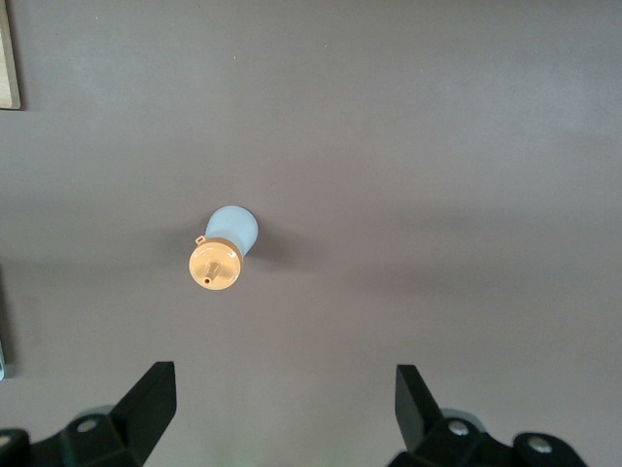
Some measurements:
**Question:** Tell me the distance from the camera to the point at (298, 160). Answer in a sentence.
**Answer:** Relative to the camera, the point at (298, 160) sits at a depth of 52.1 centimeters.

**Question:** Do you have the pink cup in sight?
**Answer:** no

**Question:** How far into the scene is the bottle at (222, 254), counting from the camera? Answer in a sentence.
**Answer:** From where the picture was taken, the bottle at (222, 254) is about 38.7 centimeters away.

